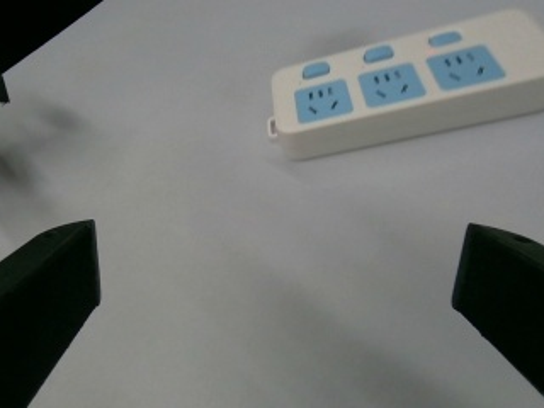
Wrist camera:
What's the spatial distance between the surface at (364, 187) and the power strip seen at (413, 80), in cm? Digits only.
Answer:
7.1
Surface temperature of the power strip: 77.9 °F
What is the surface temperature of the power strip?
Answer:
The power strip's surface temperature is 77.9 °F.
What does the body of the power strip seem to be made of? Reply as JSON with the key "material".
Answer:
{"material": "plastic"}
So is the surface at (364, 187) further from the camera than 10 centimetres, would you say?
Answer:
yes
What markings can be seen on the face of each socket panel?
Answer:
Each panel has a group of small dark slots, some of them slanted.
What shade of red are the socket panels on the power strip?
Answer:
They're light blue, not red.
